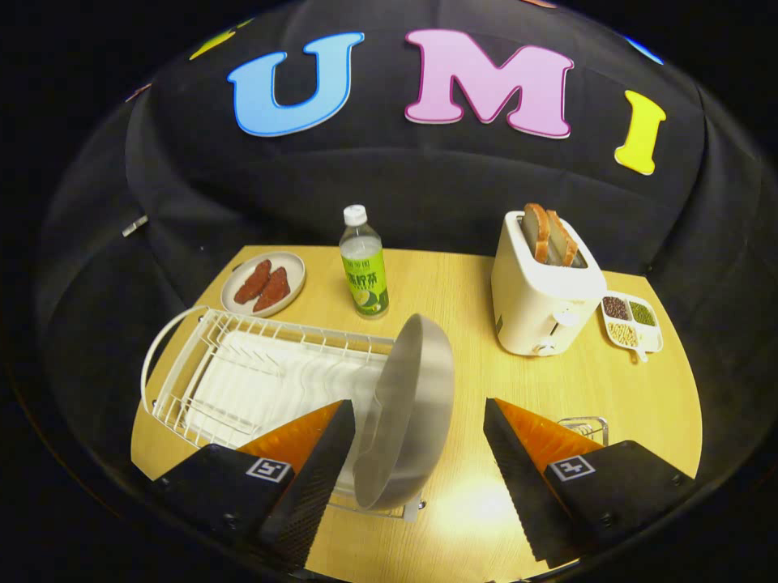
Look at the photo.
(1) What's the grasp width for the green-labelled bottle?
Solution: approximately 5.7 centimeters
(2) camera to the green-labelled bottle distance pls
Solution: approximately 35.2 centimeters
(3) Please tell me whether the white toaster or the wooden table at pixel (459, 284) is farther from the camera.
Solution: the wooden table
